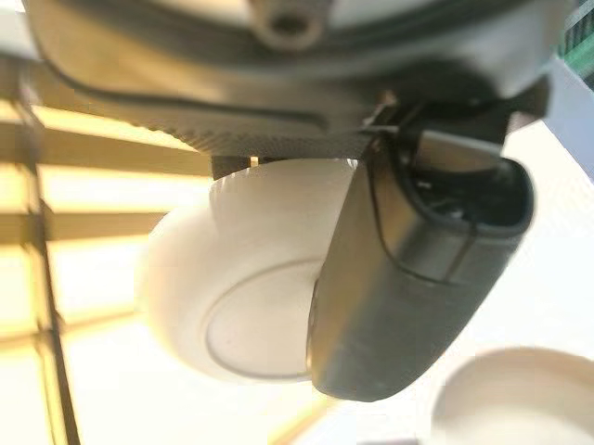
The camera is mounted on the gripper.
<question>The surface at (236, 331) or the surface at (417, 247), farther from camera?</question>
<answer>The surface at (236, 331).</answer>
<question>Which is closer: the surface at (251, 349), the surface at (387, 116)?</question>
<answer>The surface at (387, 116).</answer>
<question>For this image, is the surface at (368, 211) less than 3 inches away from the camera? True or false?</question>
<answer>True.</answer>
<question>The surface at (110, 43) and the surface at (209, 275): which of them is farther from the lens?</question>
<answer>The surface at (209, 275).</answer>
<question>How much distance lies between the surface at (387, 116) and the surface at (417, 247), point to point? Roughly is fine.</question>
<answer>1 inch.</answer>
<question>What is the Euclidean distance between the surface at (209, 275) and the surface at (110, 43)? Roughly is fine.</question>
<answer>3 inches.</answer>
